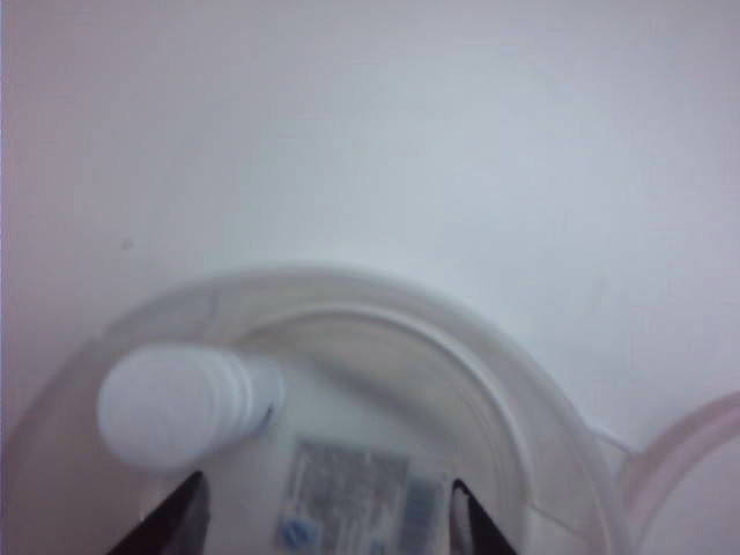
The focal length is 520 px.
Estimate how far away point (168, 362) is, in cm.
12.9
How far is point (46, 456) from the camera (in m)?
0.195
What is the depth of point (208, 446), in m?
0.130
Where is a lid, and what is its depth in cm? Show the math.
Pixel: (409, 398)
Edge pixels: (32, 412), (574, 412)
Size in the image = 574 - 32 = 542 px
Real size ≈ 19.7 cm
Depth = focal length * real size / size in the image = 520 * 19.7 / 542 = 18.9 cm
